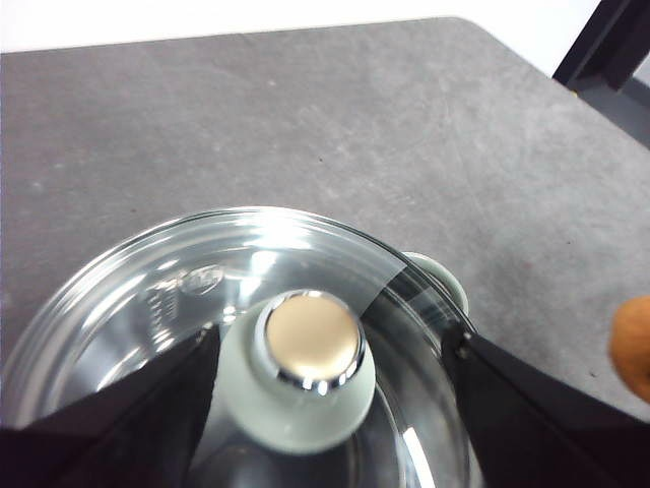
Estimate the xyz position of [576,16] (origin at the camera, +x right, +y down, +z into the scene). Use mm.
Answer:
(672, -629, 1275)

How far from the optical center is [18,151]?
0.457 m

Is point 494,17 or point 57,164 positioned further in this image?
point 494,17

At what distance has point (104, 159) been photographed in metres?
0.476

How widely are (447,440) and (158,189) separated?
1.162ft

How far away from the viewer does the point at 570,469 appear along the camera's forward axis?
0.236ft

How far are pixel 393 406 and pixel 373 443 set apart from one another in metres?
0.028

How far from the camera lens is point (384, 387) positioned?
332 millimetres

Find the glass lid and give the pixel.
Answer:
(153,295)

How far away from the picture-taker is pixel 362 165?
57.7 centimetres

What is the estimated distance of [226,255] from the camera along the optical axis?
0.288 metres

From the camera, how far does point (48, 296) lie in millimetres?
368

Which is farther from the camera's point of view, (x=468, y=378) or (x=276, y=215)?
(x=276, y=215)

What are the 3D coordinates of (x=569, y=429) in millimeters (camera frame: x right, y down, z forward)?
(38, 30, 75)

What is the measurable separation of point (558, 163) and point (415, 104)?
23.1 cm

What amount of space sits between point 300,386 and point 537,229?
0.497 meters

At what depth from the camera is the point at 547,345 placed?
0.467 m

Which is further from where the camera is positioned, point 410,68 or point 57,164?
point 410,68
